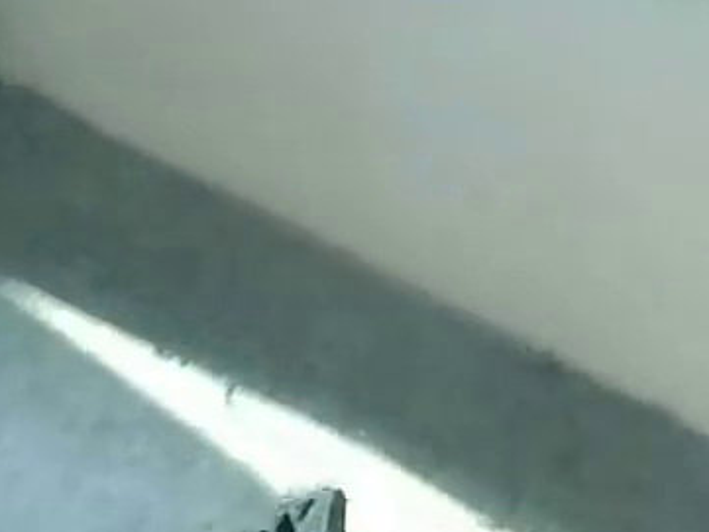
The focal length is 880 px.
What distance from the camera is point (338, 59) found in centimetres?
46.3

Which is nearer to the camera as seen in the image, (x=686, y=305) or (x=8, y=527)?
(x=8, y=527)

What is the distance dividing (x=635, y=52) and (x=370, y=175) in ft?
0.564

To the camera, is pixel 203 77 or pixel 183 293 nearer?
pixel 183 293

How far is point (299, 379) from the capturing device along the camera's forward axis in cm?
44.2

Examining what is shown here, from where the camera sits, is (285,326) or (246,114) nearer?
(285,326)

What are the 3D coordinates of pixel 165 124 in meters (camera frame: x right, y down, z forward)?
(-0.119, -0.089, 0.586)

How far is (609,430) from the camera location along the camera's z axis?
16.54 inches

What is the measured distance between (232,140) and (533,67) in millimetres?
220

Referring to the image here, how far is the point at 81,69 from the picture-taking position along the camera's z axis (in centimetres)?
61.5

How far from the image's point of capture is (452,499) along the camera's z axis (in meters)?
0.385

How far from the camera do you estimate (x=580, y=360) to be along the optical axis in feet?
1.487

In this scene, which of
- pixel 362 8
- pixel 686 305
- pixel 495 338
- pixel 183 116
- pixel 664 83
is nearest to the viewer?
pixel 664 83

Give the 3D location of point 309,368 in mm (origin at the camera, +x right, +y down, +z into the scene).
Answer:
(-23, 52, 449)

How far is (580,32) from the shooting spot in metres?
0.368

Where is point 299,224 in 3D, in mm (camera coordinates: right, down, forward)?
(-33, -25, 548)

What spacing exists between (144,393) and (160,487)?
0.059 m

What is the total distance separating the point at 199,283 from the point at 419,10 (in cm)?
19.2

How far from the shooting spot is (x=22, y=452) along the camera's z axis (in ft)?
1.314

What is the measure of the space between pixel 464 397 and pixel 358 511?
0.292 feet

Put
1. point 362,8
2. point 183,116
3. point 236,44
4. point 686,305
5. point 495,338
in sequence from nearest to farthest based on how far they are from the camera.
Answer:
point 686,305 → point 362,8 → point 495,338 → point 236,44 → point 183,116

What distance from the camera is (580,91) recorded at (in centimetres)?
38.1

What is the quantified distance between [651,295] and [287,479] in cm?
18.8
